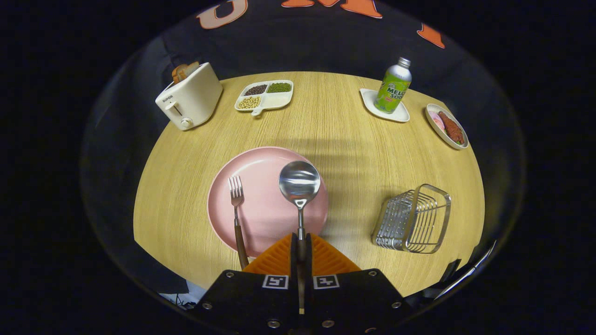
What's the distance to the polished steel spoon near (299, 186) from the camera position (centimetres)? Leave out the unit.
15
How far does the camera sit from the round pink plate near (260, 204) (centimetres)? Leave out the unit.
25
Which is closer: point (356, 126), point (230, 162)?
point (230, 162)
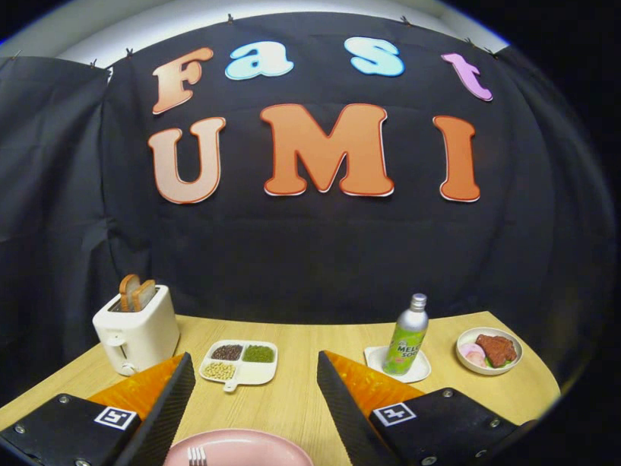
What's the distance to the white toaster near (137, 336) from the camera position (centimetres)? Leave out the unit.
31
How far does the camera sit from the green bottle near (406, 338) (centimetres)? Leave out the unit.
38
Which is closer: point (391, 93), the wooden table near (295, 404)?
wooden table near (295, 404)
